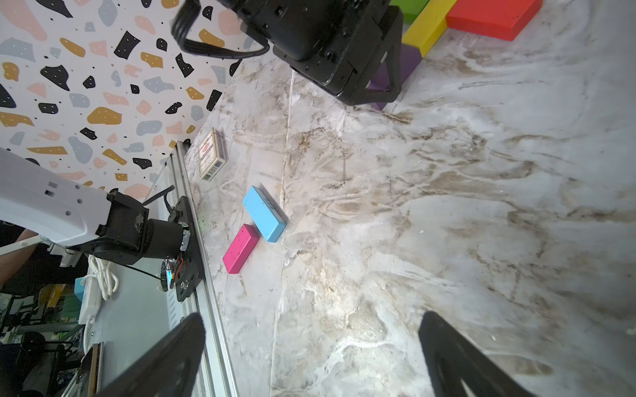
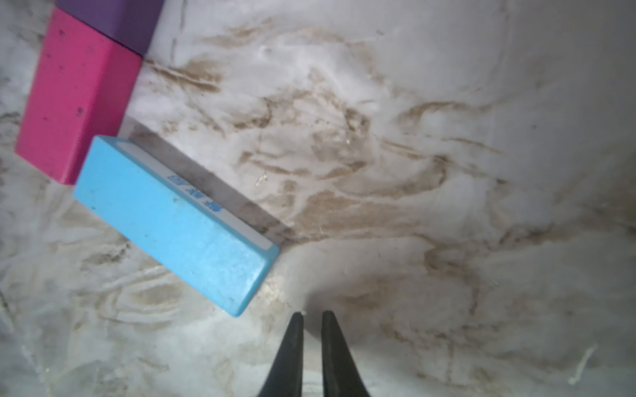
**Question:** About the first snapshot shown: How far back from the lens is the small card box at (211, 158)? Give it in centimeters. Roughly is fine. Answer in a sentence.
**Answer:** The distance from the camera to the small card box at (211, 158) is 41 cm.

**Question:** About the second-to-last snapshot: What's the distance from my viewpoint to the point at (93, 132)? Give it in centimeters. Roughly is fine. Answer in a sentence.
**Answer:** The point at (93, 132) sits 52 cm from the camera.

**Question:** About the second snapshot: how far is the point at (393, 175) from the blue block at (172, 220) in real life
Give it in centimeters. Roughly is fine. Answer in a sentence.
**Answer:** The straight-line distance between the blue block at (172, 220) and the point at (393, 175) is 9 cm.

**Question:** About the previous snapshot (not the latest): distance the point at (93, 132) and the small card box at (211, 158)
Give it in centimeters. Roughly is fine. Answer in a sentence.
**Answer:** The straight-line distance between the point at (93, 132) and the small card box at (211, 158) is 35 cm.

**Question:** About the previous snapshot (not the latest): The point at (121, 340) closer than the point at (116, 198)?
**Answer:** no

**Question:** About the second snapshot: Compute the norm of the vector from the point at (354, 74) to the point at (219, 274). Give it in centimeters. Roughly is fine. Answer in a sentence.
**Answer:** The point at (219, 274) lies at a distance from the point at (354, 74) of about 9 cm.

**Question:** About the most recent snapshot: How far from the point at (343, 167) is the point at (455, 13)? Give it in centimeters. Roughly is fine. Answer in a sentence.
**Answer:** The Euclidean distance from the point at (455, 13) to the point at (343, 167) measures 6 cm.

